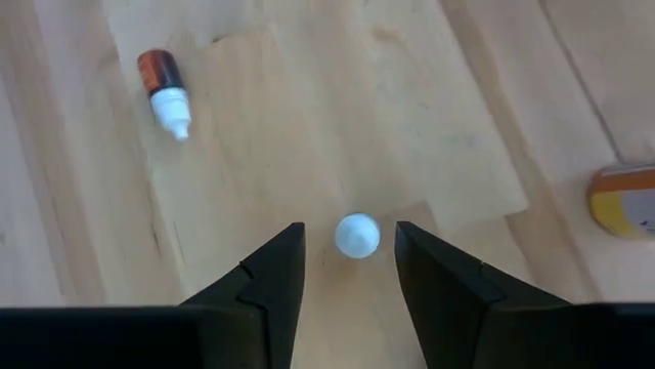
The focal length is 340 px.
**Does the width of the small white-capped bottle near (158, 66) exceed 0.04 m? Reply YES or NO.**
NO.

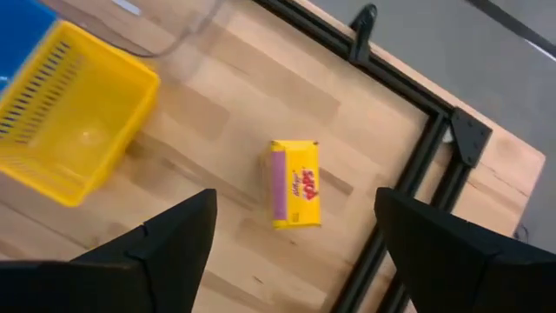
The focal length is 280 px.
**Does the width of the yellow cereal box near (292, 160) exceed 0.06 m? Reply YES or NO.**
NO.

